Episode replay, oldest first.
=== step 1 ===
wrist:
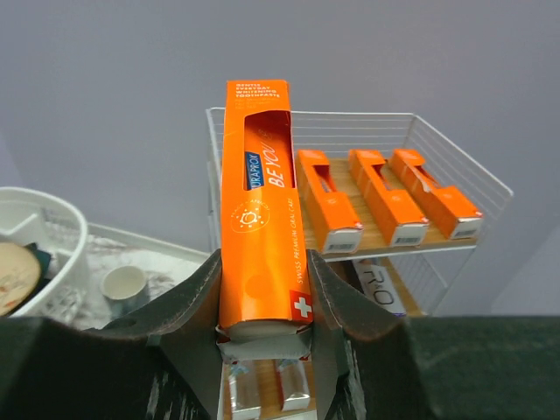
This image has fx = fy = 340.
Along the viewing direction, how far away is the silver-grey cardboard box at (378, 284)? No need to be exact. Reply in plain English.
The distance between the lens and the silver-grey cardboard box at (378, 284) is 49 cm.
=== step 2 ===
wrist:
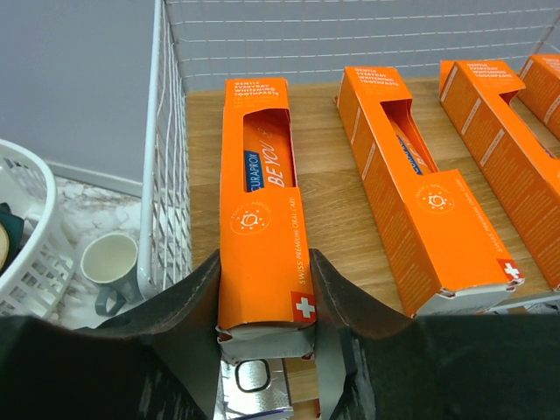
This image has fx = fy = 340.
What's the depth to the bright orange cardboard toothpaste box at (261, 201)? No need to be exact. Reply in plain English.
Measured from the camera, the bright orange cardboard toothpaste box at (261, 201) is 14 cm away.
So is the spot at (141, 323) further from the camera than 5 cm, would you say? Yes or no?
yes
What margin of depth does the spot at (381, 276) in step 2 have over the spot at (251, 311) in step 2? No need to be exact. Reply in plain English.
The difference in camera distance, the spot at (381, 276) in step 2 minus the spot at (251, 311) in step 2, is 6 cm.
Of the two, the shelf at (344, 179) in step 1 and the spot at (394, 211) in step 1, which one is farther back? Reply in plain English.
Of the shelf at (344, 179) in step 1 and the spot at (394, 211) in step 1, the camera is farther from the shelf at (344, 179) in step 1.
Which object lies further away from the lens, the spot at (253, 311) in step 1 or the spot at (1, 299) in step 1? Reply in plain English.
Between the spot at (1, 299) in step 1 and the spot at (253, 311) in step 1, the one that lies farther from the camera is the spot at (1, 299) in step 1.
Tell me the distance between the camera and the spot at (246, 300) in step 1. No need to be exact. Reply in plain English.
As far as I can tell, the spot at (246, 300) in step 1 is 11 cm from the camera.
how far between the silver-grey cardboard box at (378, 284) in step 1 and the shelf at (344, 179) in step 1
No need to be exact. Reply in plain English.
The direct distance between the silver-grey cardboard box at (378, 284) in step 1 and the shelf at (344, 179) in step 1 works out to 16 cm.
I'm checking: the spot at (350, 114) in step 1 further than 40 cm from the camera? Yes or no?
yes
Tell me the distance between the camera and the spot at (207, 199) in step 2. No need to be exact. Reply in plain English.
The z-distance from the camera to the spot at (207, 199) in step 2 is 19 cm.
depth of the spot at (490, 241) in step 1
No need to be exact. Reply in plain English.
Measured from the camera, the spot at (490, 241) in step 1 is 68 cm away.
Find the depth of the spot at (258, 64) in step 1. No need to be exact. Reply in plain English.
The distance between the camera and the spot at (258, 64) in step 1 comes out to 58 cm.
